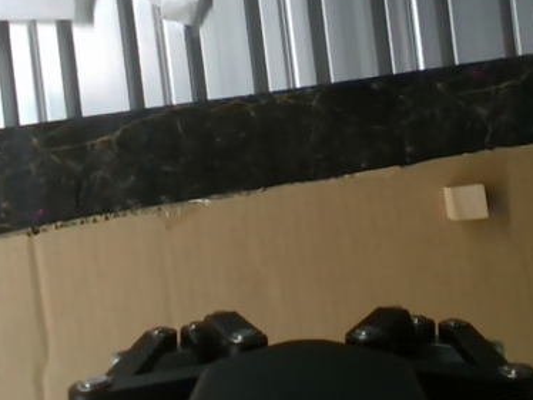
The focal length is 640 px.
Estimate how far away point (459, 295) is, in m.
0.395
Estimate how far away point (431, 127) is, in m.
0.404
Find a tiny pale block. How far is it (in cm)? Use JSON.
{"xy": [466, 197], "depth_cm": 37.8}
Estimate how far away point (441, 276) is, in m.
0.396
